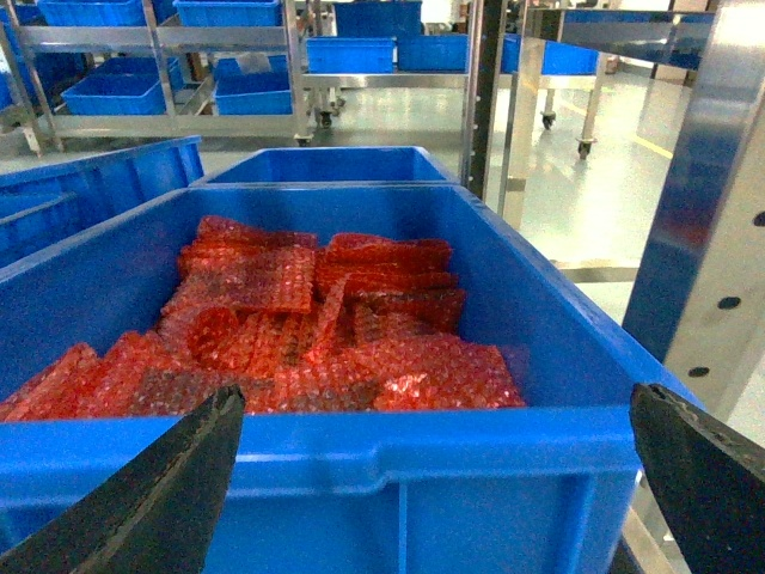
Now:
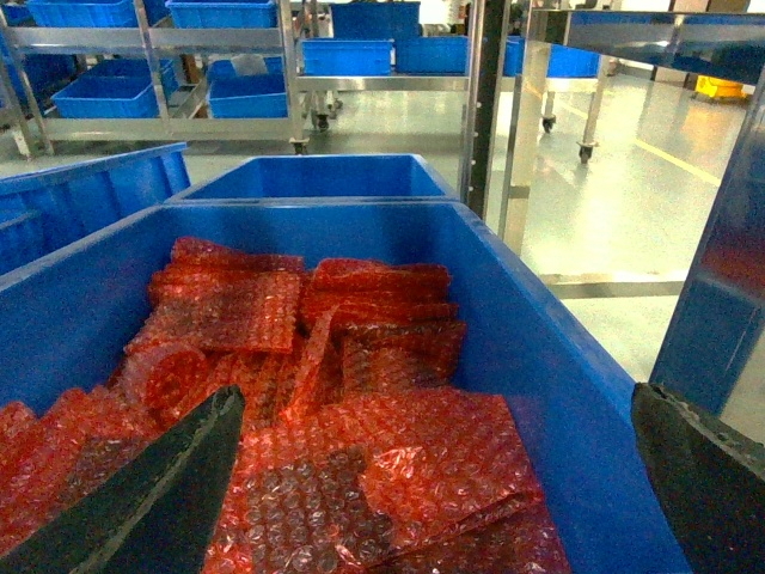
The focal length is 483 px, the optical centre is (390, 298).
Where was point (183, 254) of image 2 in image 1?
[208, 231]
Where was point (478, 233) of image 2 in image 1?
[478, 211]
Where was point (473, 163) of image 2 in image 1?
[473, 154]
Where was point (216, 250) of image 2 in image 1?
[238, 228]
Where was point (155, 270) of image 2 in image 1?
[183, 245]
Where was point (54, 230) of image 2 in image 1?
[88, 211]
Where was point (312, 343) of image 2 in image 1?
[328, 304]
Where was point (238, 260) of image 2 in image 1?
[257, 236]
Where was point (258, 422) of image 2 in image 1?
[284, 366]
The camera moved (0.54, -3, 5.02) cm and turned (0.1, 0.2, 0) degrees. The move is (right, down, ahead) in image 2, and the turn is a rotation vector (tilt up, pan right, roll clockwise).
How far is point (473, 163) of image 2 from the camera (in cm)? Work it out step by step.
Same point in image 1: (473, 154)
Lens distortion: small
Corrected for the turn = (473, 154) rotated by (-0.1, -0.2, 0) degrees = (471, 155)
Parallax in y = 155 - 163 = -8 px, too small to triangulate
Depth by eye ≈ 81.5 cm
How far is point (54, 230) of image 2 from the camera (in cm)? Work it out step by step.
Same point in image 1: (88, 211)
Lens distortion: small
Corrected for the turn = (88, 211) rotated by (-0.1, -0.2, 0) degrees = (86, 212)
Parallax in x = 86 - 54 = 32 px
Pixels from centre = 86 - 390 = -304 px
Depth = (focal length * move right - pixels from centre * move ahead) / parallax = (483 * 0.54 - (-304) * 5.02) / 32 = (260.82 - (-1526.08)) / 32 = 1786.9 / 32 = 55.8 cm
